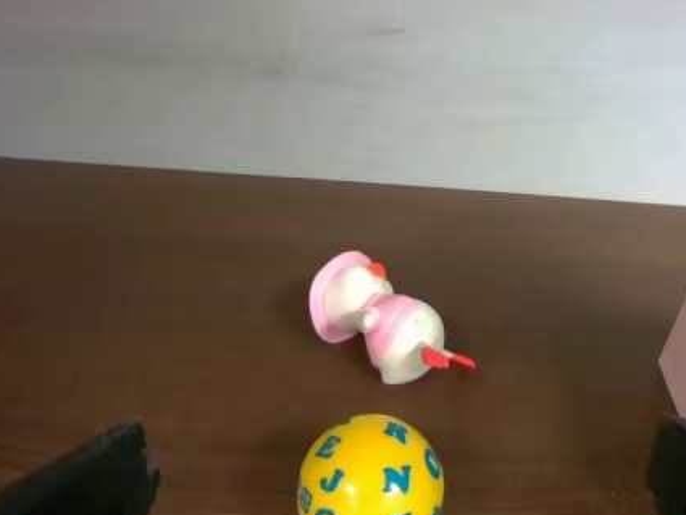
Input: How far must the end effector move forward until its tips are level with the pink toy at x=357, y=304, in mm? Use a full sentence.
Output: Measured along the approach axis, the fingertips are short of the pink toy at x=357, y=304 by 231 millimetres.
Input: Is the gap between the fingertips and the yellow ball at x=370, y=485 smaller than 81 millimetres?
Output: no
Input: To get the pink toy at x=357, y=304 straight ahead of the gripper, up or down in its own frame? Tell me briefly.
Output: Shift down.
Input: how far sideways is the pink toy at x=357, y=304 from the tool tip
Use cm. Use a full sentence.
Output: The side-to-side move that centers the gripper on the pink toy at x=357, y=304 is 3.3 centimetres left.
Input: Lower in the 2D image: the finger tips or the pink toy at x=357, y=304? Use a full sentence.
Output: In the 2D image, the finger tips appear lower than the pink toy at x=357, y=304.
